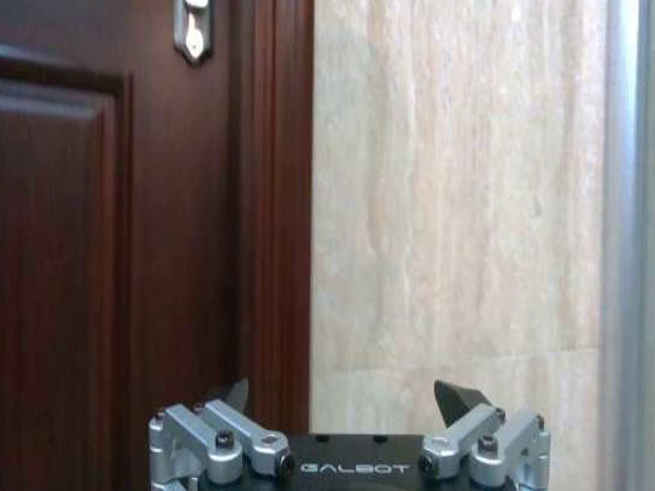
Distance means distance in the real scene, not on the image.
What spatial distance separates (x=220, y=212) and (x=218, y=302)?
0.286ft

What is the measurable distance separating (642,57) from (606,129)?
89mm

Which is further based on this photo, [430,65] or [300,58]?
[430,65]

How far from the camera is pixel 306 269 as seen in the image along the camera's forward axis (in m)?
0.434

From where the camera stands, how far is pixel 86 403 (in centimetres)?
46.3

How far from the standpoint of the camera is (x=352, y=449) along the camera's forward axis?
0.446 ft

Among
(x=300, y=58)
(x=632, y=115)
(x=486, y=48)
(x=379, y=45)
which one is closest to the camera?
(x=300, y=58)

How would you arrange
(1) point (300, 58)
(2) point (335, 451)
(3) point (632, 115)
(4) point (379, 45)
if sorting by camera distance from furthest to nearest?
1. (3) point (632, 115)
2. (4) point (379, 45)
3. (1) point (300, 58)
4. (2) point (335, 451)

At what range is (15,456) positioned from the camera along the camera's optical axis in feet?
1.444

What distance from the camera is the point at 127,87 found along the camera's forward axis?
0.478 meters

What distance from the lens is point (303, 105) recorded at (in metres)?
0.437

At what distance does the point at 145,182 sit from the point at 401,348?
0.353 meters

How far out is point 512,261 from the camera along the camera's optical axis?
0.561 metres

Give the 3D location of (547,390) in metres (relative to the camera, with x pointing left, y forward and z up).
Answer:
(-0.326, 0.584, -0.161)

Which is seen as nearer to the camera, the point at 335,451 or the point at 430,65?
the point at 335,451

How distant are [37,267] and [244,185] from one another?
0.247 meters

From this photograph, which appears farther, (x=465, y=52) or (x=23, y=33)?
(x=465, y=52)

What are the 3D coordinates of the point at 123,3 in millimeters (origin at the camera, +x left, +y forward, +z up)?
(246, 477, 219)

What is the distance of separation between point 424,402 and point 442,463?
0.406 meters

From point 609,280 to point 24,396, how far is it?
81.4cm

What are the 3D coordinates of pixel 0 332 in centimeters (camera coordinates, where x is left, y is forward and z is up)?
(36.7, 43.5, -7.3)

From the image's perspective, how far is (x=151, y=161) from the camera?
0.487 metres

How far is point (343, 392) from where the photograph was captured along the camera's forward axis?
46.9 centimetres
